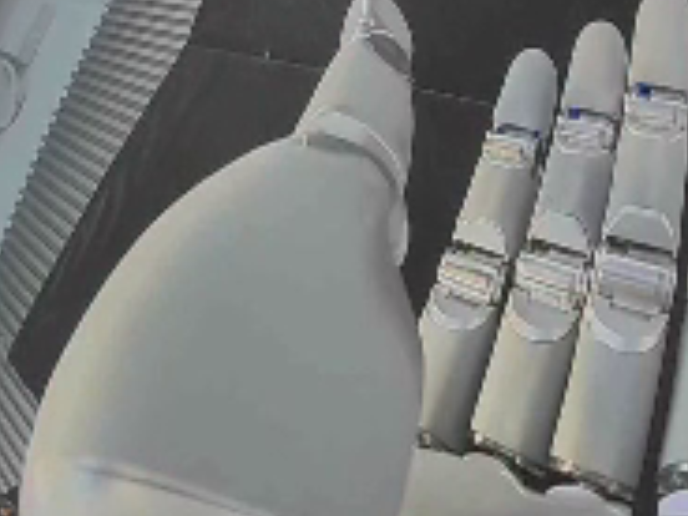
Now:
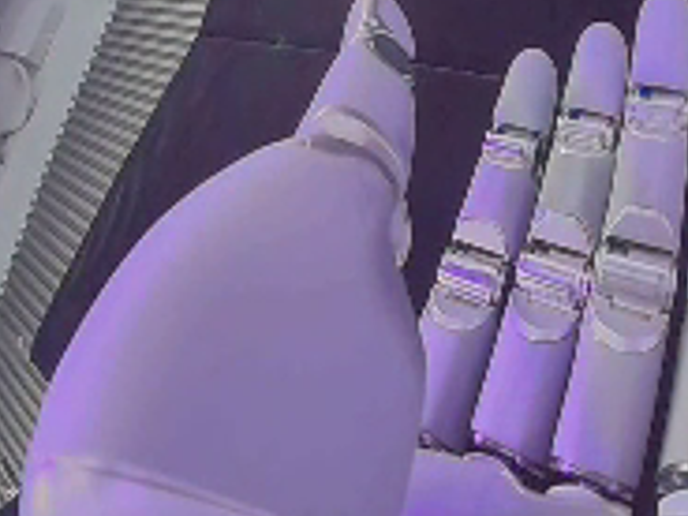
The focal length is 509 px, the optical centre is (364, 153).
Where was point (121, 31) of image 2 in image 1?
[110, 35]
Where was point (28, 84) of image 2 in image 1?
[16, 82]
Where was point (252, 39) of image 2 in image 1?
[240, 50]
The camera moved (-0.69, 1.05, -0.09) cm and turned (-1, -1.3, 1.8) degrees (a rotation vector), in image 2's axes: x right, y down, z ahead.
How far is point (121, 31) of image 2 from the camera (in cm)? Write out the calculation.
Match in image 1: (110, 35)
Lens distortion: too large to triangulate
Depth: about 159.9 cm
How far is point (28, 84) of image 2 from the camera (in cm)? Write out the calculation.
Match in image 1: (16, 82)
Lens distortion: too large to triangulate
Depth: about 176.7 cm
